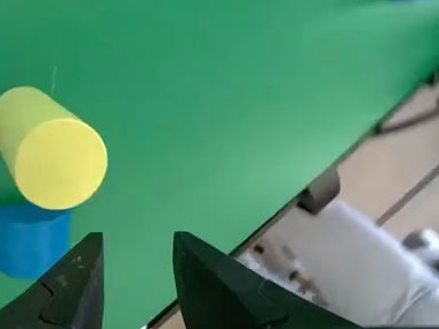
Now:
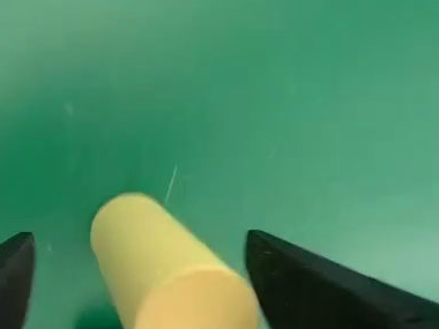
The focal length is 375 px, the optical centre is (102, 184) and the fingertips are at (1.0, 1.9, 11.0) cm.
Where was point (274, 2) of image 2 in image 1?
out of view
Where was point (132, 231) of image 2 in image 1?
[14, 109]
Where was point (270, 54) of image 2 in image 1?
out of view
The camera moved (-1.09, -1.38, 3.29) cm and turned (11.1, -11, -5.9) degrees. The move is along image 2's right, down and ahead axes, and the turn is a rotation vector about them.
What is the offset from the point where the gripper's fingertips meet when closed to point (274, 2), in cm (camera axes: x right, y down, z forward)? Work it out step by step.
Same point in image 1: out of view, so can't triangulate
Estimated depth ≈ 12.6 cm
Right of the camera = (x − centre x) × depth ÷ focal length = (274 − 102) × 12.6 ÷ 375 = 5.8 cm
Down from the camera = (y − centre y) × depth ÷ focal length = (2 − 184) × 12.6 ÷ 375 = -6.1 cm
From the fingertips = (right, down, depth) − fingertips = (5.8, -6.1, 12.6) − (1.0, 1.9, 11.0) = (4.8, -8.0, 1.6) cm
Between the fingers? no
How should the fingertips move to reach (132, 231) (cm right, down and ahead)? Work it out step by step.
Same point in image 1: (14, 109)
Lens distortion: small
With the camera's turn undone = (14, 109) rotated by (-11.1, 11, 5.9) degrees = (93, 179)
Disparity in y = 179 − 231 = -52 px
Pixels from centre = 179 − 184 = -5 px
Depth = (focal length × move down − pixels from centre × move ahead) ÷ disparity = (375 × (-1.38) − (-5) × 3.29) ÷ (-52) = (-517.5 − (-16.45)) ÷ (-52) = -501.05 ÷ (-52) = 9.6 cm
Right of the camera = (x − centre x) × depth ÷ focal length = (132 − 102) × 9.6 ÷ 375 = 0.8 cm
Down from the camera = (y − centre y) × depth ÷ focal length = (231 − 184) × 9.6 ÷ 375 = 1.2 cm
From the fingertips = (right, down, depth) − fingertips = (0.8, 1.2, 9.6) − (1.0, 1.9, 11.0) = (-0.2, -0.7, -1.4) cm
Between the fingers? maybe
